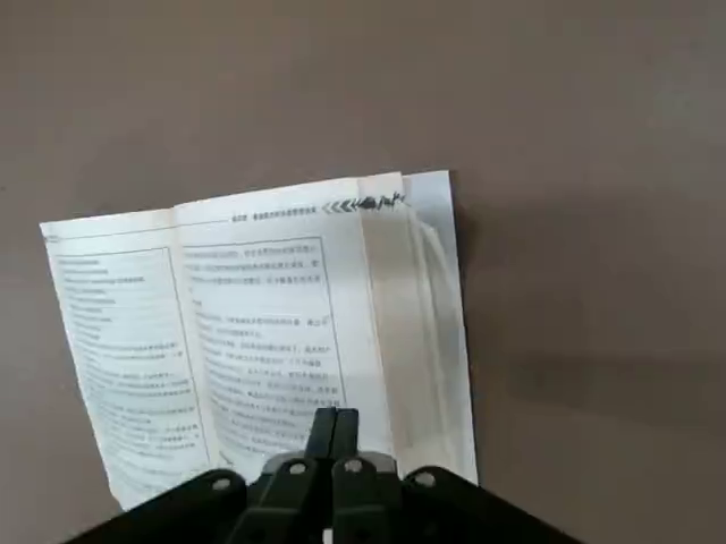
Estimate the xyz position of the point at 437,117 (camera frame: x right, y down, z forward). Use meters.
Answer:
(0.034, -0.072, 0.202)

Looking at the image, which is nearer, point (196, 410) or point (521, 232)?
point (521, 232)

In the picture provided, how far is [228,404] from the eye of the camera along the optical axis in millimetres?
269

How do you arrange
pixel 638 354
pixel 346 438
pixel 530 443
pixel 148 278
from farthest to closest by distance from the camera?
pixel 148 278
pixel 530 443
pixel 638 354
pixel 346 438

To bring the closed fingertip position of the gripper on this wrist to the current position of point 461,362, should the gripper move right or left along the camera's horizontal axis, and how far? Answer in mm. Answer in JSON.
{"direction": "right", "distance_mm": 57}

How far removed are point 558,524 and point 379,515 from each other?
0.594 ft

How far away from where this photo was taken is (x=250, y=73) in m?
0.245

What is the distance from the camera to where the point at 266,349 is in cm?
23.9

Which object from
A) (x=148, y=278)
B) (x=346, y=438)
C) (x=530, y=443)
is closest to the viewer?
(x=346, y=438)

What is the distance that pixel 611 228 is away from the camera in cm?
17.9

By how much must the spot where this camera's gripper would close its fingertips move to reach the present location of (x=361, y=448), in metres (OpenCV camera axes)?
(0.007, 0.032, 0.062)

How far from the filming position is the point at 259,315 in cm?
23.6

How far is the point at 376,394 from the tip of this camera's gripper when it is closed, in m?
0.063

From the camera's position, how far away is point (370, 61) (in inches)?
8.34

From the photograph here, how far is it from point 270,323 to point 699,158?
0.200 meters

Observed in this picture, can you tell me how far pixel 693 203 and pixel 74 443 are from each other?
524mm

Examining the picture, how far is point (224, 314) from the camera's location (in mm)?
250

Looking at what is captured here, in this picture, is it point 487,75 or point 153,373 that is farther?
point 153,373

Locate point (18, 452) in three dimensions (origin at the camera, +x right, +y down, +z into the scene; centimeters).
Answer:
(-39.0, 20.2, 49.3)

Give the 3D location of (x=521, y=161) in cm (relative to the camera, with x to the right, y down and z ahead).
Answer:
(6.8, -4.9, 19.0)

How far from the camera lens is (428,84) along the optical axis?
0.201 metres

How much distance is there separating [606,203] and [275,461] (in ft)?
0.520

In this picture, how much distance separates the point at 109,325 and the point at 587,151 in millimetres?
298

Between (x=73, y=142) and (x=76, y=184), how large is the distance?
3.2cm

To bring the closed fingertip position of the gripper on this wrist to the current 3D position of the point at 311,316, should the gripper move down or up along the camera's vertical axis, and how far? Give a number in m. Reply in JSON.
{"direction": "up", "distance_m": 0.033}

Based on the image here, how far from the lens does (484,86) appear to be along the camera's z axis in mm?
190
